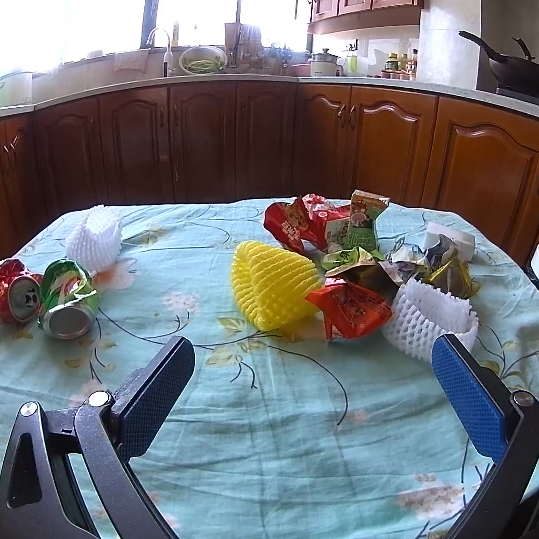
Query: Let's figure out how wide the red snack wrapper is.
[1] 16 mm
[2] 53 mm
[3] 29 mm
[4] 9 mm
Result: 2
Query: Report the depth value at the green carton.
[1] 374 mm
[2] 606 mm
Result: 1
